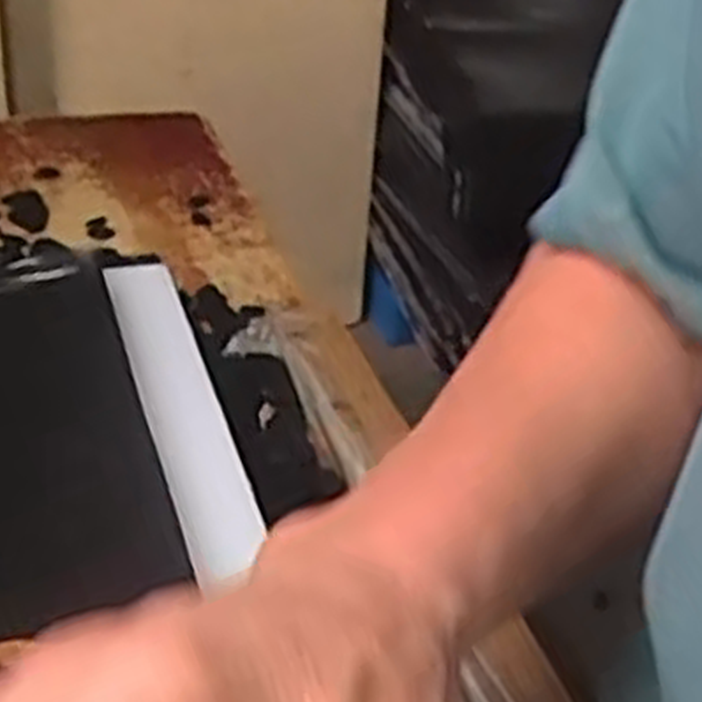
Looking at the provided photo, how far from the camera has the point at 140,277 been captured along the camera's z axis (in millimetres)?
598

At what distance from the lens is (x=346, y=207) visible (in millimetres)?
1967

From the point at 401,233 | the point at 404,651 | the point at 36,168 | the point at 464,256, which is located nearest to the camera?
the point at 404,651

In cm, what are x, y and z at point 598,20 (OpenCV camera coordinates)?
(38.5, -51.5, 187.9)

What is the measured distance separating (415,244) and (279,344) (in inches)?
51.79

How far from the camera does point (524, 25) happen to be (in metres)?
1.826

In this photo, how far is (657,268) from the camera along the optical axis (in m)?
0.376

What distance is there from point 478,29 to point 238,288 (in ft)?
4.085

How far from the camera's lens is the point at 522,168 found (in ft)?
5.624

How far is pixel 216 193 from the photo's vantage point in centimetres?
72.9

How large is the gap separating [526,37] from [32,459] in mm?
1367

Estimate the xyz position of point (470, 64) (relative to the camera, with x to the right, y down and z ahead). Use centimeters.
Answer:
(17.2, -41.3, 173.6)

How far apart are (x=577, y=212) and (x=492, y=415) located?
89mm

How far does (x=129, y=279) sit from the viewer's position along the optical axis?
1.950 feet

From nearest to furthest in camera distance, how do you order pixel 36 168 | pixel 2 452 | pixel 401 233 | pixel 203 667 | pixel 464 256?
pixel 203 667, pixel 2 452, pixel 36 168, pixel 464 256, pixel 401 233

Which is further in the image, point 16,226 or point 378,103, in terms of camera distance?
point 378,103

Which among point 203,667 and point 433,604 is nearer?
point 203,667

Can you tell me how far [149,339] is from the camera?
612 millimetres

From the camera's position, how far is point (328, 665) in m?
0.228

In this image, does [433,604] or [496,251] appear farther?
[496,251]

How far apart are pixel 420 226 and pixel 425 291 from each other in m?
0.109

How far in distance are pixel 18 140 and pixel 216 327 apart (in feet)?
0.767

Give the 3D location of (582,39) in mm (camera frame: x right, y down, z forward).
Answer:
(354, -476, 1845)
